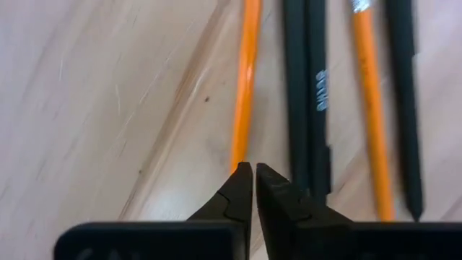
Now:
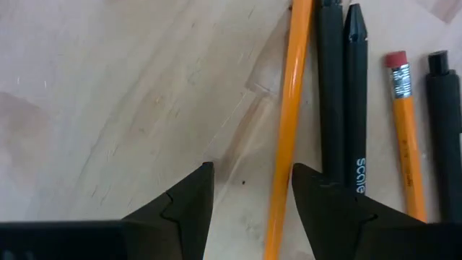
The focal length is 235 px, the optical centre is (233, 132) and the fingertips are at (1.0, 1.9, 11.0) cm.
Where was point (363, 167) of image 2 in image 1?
[323, 80]
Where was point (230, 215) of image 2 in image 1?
[194, 137]
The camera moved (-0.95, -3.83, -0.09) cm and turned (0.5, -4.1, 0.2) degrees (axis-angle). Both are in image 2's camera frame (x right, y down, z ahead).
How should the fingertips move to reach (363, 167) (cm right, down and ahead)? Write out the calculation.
Match in image 1: (323, 80)
Lens distortion: small
With the camera's turn undone = (323, 80) rotated by (-0.5, 4.1, -0.2) degrees = (342, 80)
Shift in y = 80 - 167 = -87 px
Pixels from centre = 80 - 132 = -52 px
Depth = (focal length × move down - pixels from centre × move ahead) / shift = (235 × (-3.83) - (-52) × (-0.09)) / (-87) = (-900.05 - 4.68) / (-87) = -904.73 / (-87) = 10.4 cm
Right of the camera = (x - centre x) × depth / focal length = (363 - 233) × 10.4 / 235 = 5.8 cm
Down from the camera = (y - centre y) × depth / focal length = (167 - 132) × 10.4 / 235 = 1.5 cm
From the fingertips = (right, down, depth) - fingertips = (5.8, 1.5, 10.4) - (1.0, 1.9, 11.0) = (4.8, -0.4, -0.6) cm
Between the fingers? maybe
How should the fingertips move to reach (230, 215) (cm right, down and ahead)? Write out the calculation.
Match in image 1: (194, 137)
Lens distortion: small
With the camera's turn undone = (194, 137) rotated by (-0.5, 4.1, -0.2) degrees = (211, 139)
Shift in y = 139 - 215 = -76 px
Pixels from centre = 139 - 132 = 7 px
Depth = (focal length × move down - pixels from centre × move ahead) / shift = (235 × (-3.83) - 7 × (-0.09)) / (-76) = (-900.05 - (-0.63)) / (-76) = -899.42 / (-76) = 11.8 cm
Right of the camera = (x - centre x) × depth / focal length = (230 - 233) × 11.8 / 235 = -0.2 cm
Down from the camera = (y - centre y) × depth / focal length = (215 - 132) × 11.8 / 235 = 4.2 cm
From the fingertips = (right, down, depth) - fingertips = (-0.2, 4.2, 11.8) - (1.0, 1.9, 11.0) = (-1.2, 2.3, 0.8) cm
Between the fingers? no
